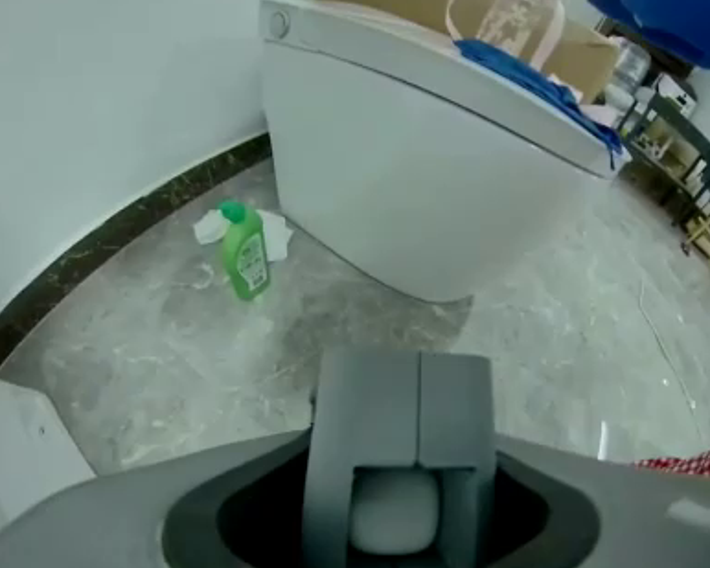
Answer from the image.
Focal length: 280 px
* **distance from camera to the surface at [229, 381]:** 494 mm
* **distance from camera to the surface at [322, 149]:** 505 mm
* **deeper of the surface at [549, 320] and the surface at [631, 256]:** The surface at [631, 256]
* **how much farther the surface at [431, 217] is than the surface at [365, 107]:** 70 mm
* **camera-to-surface at [523, 307] distance:** 707 mm
* **the surface at [431, 217] ↔ the surface at [631, 256] distance:** 1398 mm
